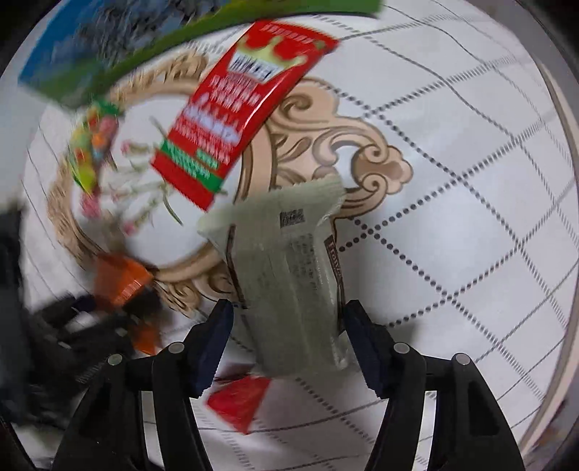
Input: Point to the pale grey-green bar wrapper.
Output: (290, 275)
Input: depth from camera for the spot at pixel (436, 295)
Report lengths in cm. No need to be exact.
Output: 11 cm.
Input: need distance the spot at pixel (308, 56) to the spot at pixel (400, 224)
Report lengths in cm. No need to be exact.
Output: 11 cm.
